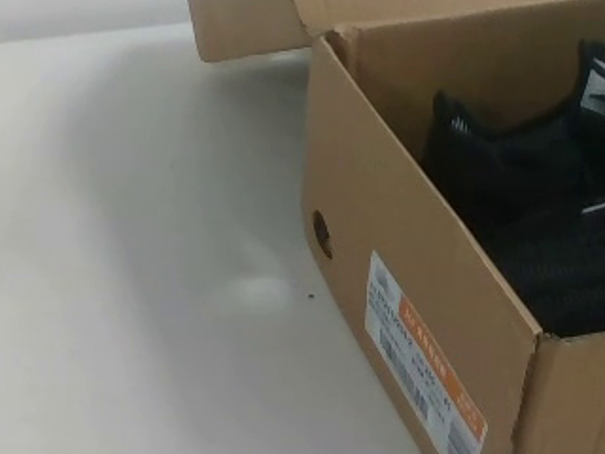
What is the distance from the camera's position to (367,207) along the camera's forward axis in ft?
1.633

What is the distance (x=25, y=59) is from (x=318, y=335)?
293 mm

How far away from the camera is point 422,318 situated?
466 millimetres

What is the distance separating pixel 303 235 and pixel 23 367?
16.0 cm

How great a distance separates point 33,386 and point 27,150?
178 mm

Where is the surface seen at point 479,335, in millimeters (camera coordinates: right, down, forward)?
(65, 40, 417)

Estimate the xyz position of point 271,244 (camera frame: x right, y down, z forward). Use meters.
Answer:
(-0.016, 0.009, 0.603)

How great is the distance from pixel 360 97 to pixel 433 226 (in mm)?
76

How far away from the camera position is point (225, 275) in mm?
583

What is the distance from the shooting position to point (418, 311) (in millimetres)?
466

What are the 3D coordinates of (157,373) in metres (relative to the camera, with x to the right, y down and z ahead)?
(-0.065, 0.067, 0.531)

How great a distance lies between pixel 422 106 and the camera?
565 millimetres

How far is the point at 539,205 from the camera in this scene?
1.753ft

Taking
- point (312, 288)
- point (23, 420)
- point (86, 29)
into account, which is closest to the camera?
point (23, 420)

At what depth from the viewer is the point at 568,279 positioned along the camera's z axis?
1.633 ft

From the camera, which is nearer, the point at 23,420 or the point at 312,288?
the point at 23,420

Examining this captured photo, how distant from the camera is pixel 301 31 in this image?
54.1 centimetres

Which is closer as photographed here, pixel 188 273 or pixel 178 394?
pixel 178 394

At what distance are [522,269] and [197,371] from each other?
0.156 m

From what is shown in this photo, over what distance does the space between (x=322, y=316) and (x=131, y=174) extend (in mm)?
150

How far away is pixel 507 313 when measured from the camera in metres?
0.392

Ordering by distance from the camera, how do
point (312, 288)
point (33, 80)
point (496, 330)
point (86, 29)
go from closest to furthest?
point (496, 330) → point (312, 288) → point (33, 80) → point (86, 29)

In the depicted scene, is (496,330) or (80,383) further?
(80,383)
